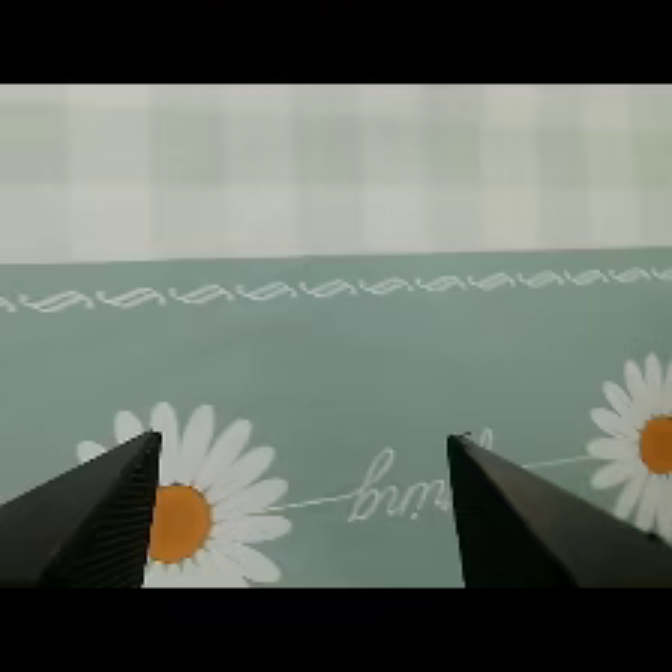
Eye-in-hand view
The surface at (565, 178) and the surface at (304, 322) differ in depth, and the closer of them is the surface at (304, 322).
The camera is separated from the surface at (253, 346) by thirty-seven centimetres.
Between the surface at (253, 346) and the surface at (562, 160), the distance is twenty-three centimetres.
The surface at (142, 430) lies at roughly thirty-five centimetres from the camera.
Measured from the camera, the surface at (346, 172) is forty centimetres away.
